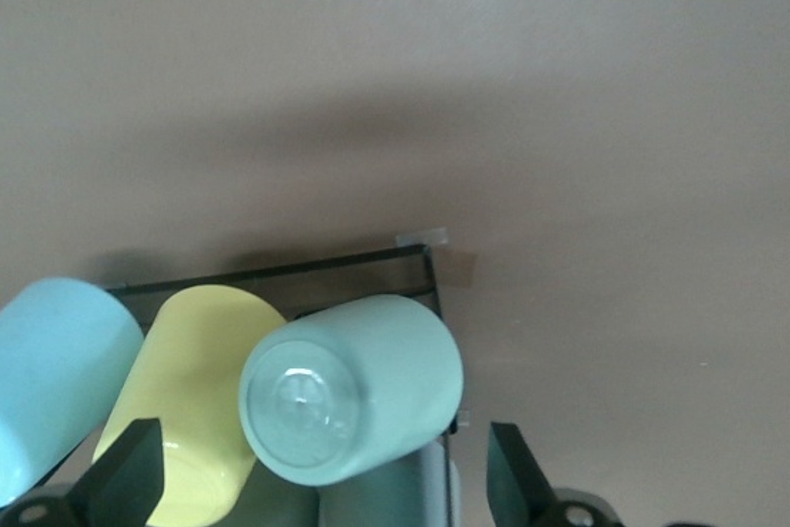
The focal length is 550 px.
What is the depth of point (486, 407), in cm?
36.9
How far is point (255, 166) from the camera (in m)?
0.329
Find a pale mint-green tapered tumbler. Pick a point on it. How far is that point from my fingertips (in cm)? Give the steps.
Where the fingertips would meet: at (330, 434), depth ~ 16.4 cm
Pale mint-green tapered tumbler: at (350, 387), depth ~ 19.3 cm
Forward = object depth - fingertip depth = 19.3 - 16.4 = 2.9 cm
Right of the fingertips ~ 0.5 cm
Down from the fingertips ~ -0.6 cm
Total distance = sqrt(forward**2 + right**2 + down**2) = sqrt(2.9**2 + 0.5**2 + (-0.6)**2) = 3.0 cm
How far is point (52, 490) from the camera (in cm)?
11.6
